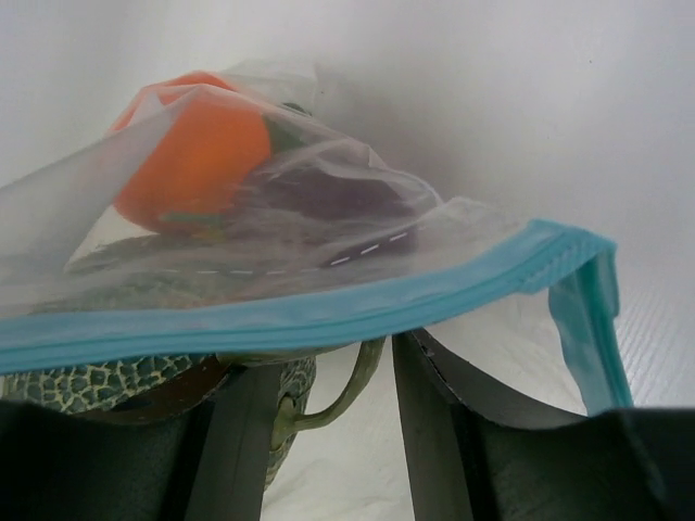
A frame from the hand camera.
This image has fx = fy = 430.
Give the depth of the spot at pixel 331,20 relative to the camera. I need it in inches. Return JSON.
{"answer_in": 10.6}
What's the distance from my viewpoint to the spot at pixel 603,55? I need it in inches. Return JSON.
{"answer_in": 8.6}
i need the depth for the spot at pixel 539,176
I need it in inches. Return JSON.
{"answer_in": 9.1}
